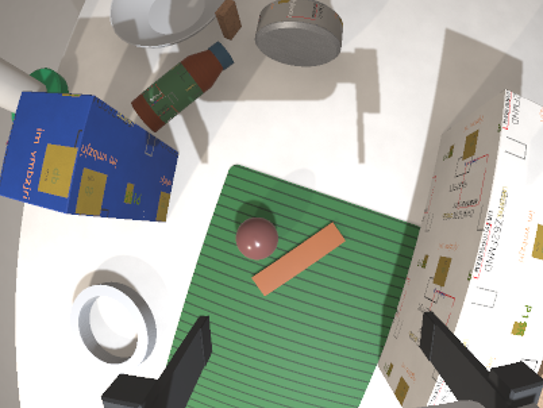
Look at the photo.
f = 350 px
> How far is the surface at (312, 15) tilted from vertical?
73°
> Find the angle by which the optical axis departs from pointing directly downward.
6°
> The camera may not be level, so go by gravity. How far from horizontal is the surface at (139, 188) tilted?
90°
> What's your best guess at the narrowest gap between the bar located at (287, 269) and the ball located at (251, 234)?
1.2cm
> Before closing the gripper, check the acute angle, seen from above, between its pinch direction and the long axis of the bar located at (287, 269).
34°
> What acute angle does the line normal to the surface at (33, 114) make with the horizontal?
90°
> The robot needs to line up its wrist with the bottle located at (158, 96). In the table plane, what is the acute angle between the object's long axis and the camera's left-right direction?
39°
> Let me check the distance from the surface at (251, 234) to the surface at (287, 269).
5.8cm
